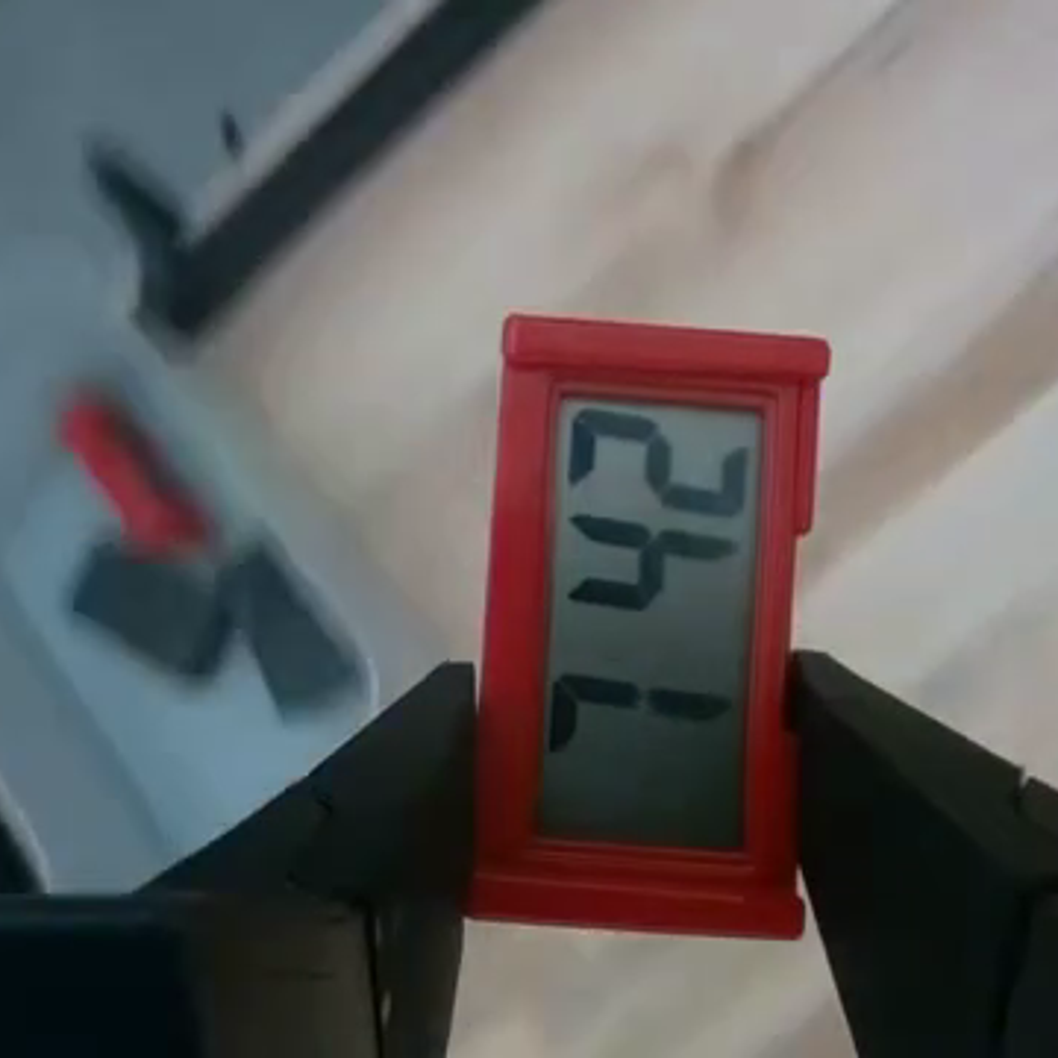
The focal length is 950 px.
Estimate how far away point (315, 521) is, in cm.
35.0
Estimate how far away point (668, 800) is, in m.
0.096
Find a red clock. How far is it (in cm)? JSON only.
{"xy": [650, 615], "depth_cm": 9.7}
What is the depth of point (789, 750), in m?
0.096
